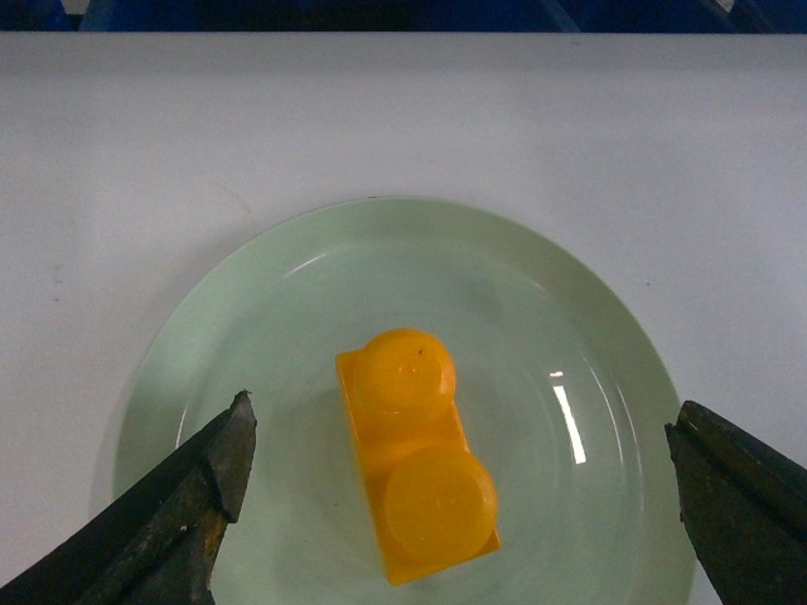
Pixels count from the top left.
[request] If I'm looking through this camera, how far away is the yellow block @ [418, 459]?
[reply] 122 mm.
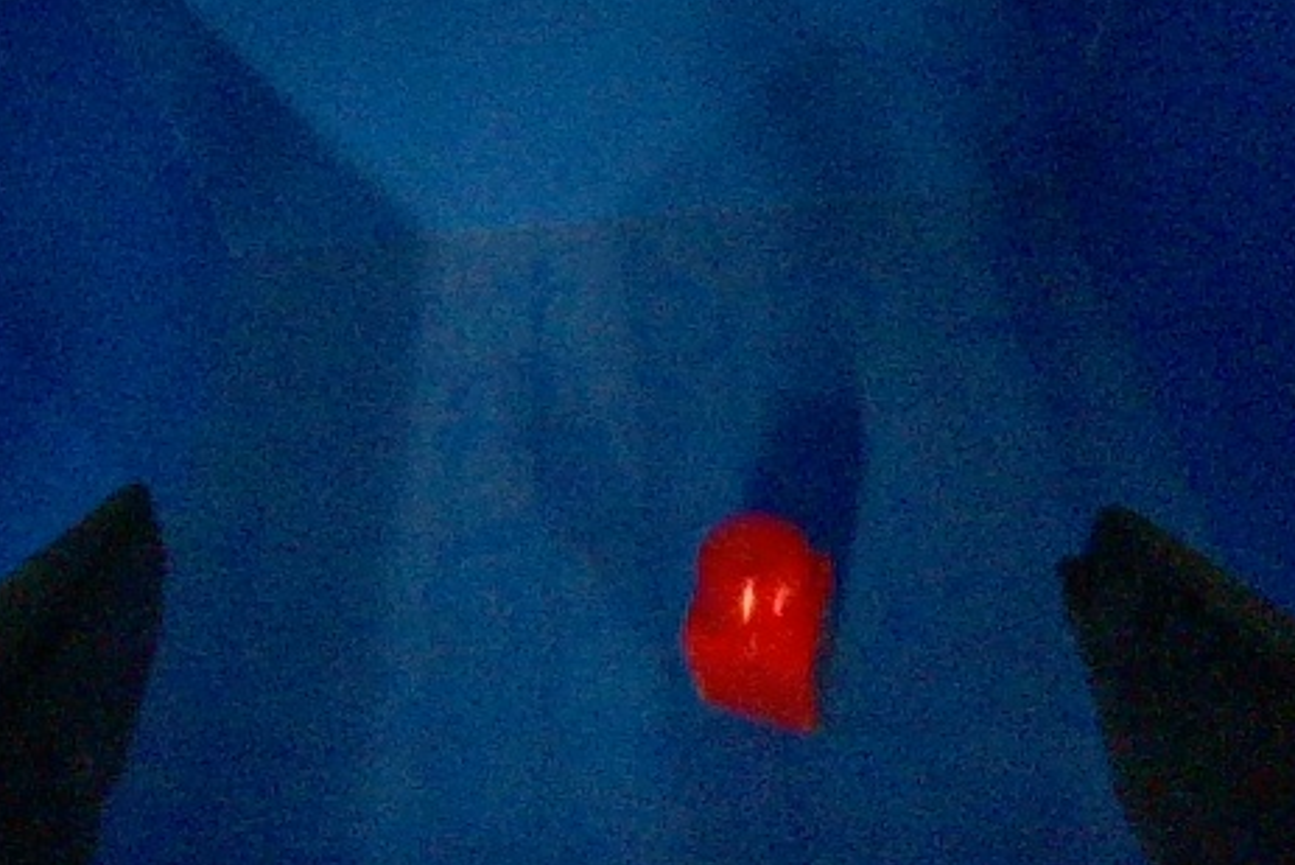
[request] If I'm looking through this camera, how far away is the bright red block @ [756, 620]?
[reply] 270 mm.
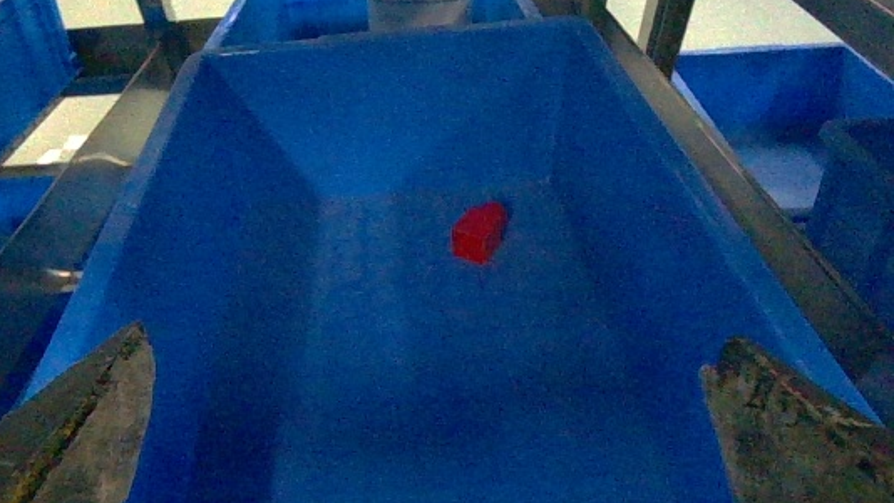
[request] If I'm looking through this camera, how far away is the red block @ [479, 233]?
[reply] 582 mm.
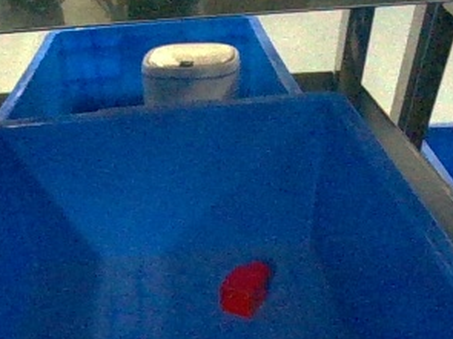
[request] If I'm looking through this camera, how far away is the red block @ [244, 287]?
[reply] 586 mm.
